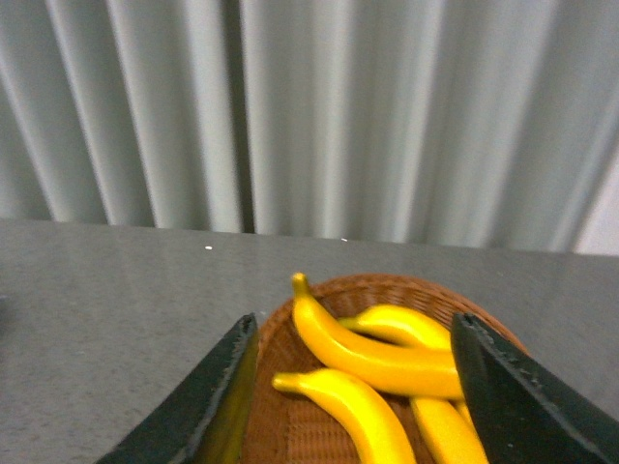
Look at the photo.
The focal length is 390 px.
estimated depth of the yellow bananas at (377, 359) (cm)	34.5
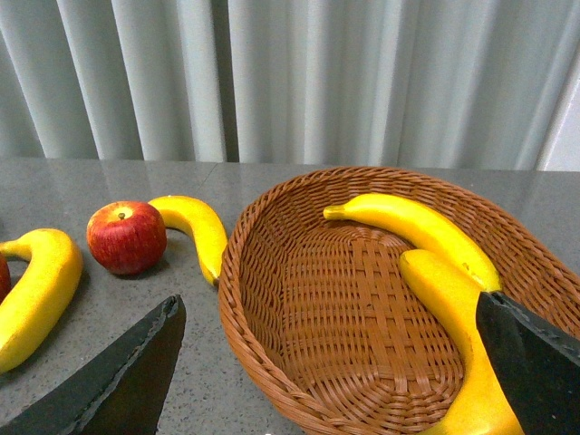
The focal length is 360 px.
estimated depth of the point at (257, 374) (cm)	18.7
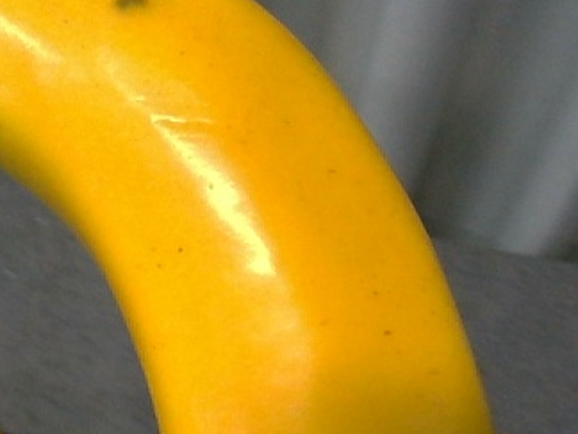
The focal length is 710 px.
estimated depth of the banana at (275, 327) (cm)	6.9
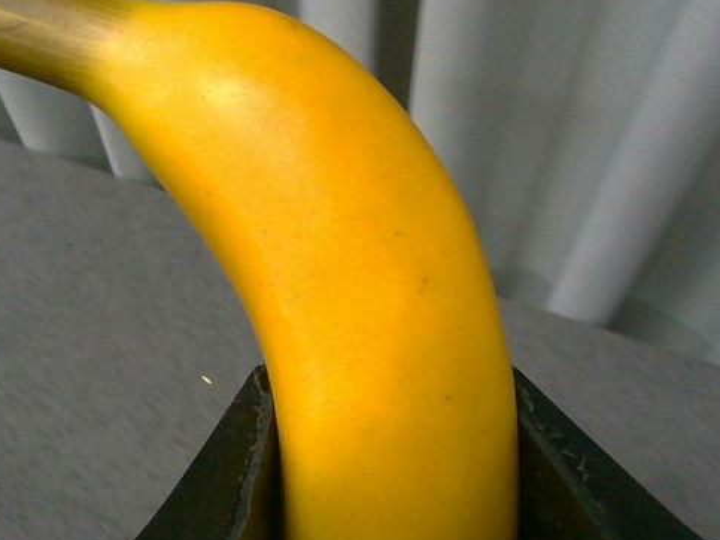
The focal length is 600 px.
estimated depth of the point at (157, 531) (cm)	6.4
